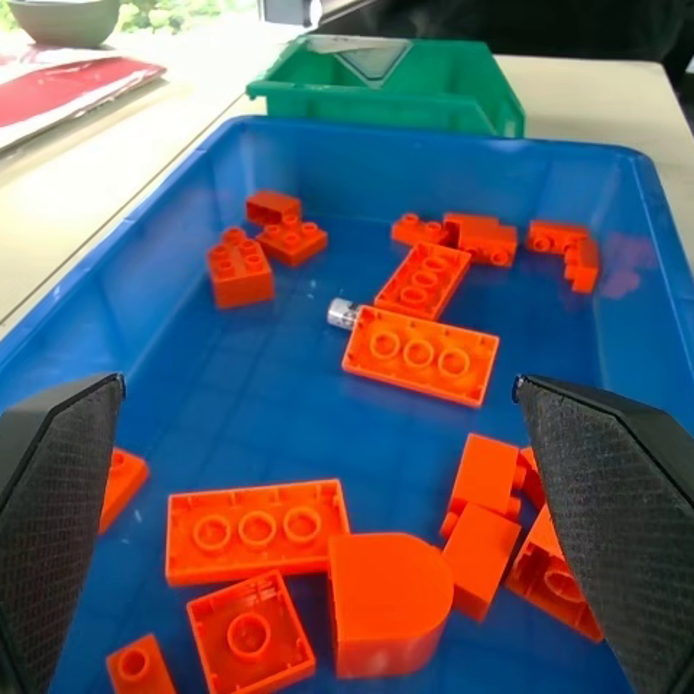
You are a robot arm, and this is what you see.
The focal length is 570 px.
What distance separates the orange brick at pixel (x=420, y=354) from the camera in inches? Answer: 9.5 inches
Need to know how long the orange brick at pixel (x=420, y=354) is before moving on. Answer in inches. Answer: 2.3 inches
